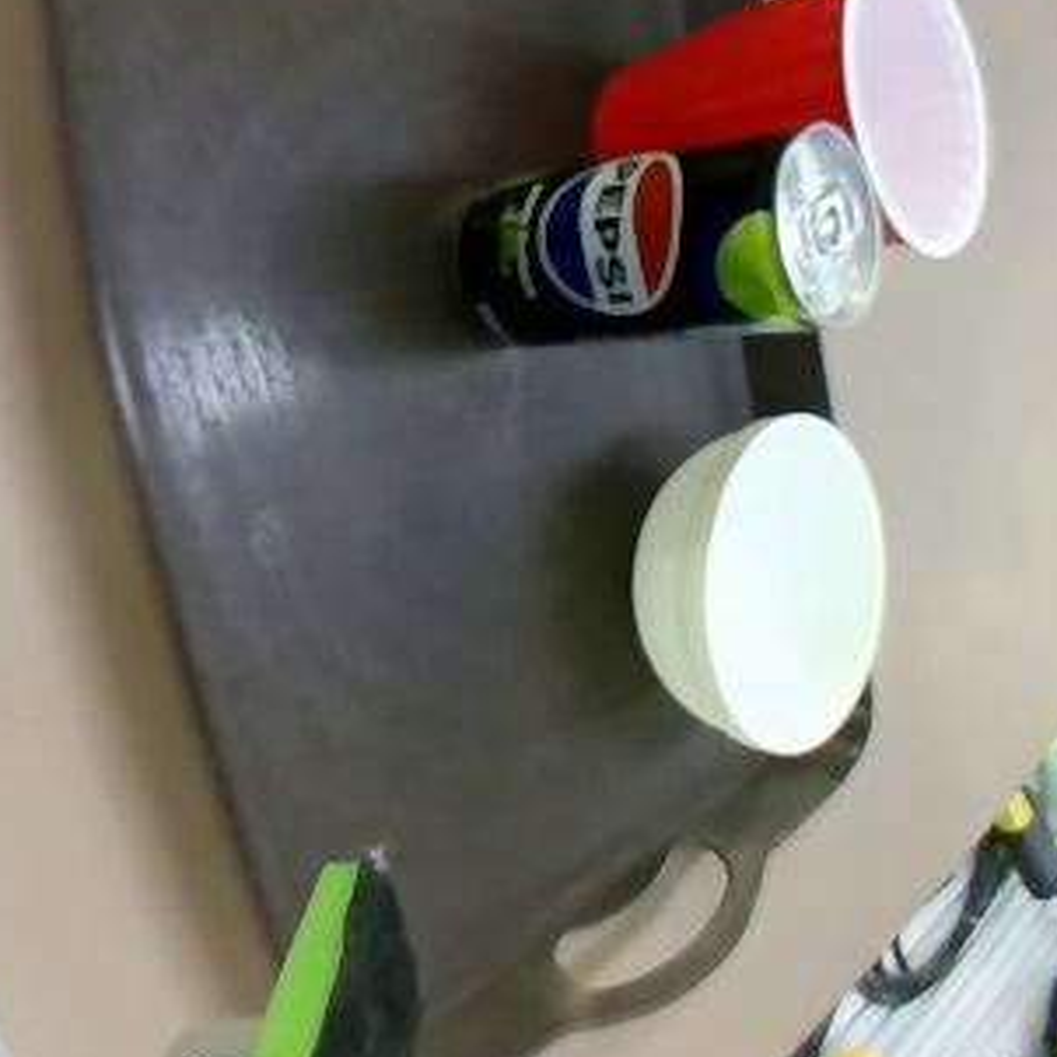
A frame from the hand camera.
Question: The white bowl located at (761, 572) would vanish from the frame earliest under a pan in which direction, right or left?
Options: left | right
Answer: left

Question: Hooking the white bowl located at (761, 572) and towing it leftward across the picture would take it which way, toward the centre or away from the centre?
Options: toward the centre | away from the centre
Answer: toward the centre

